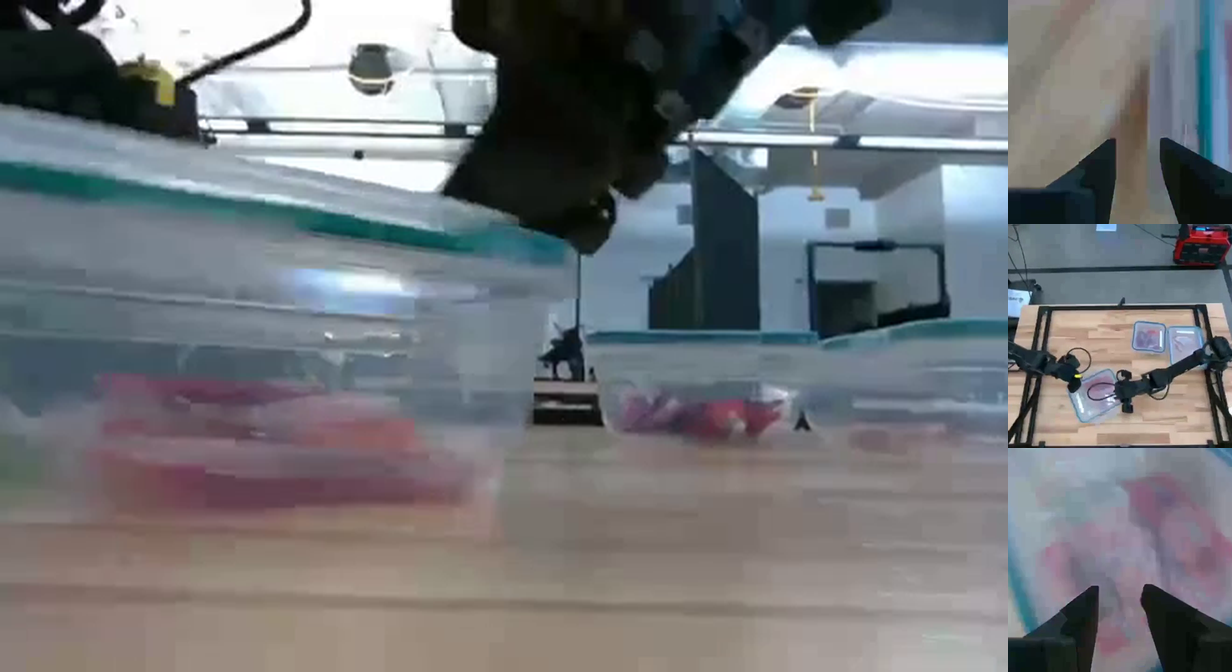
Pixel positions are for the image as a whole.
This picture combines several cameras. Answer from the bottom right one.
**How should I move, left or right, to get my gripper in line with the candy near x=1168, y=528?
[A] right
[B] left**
A

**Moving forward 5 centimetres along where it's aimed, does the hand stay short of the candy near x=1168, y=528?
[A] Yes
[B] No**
A

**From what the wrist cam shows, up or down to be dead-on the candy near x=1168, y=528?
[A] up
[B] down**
A

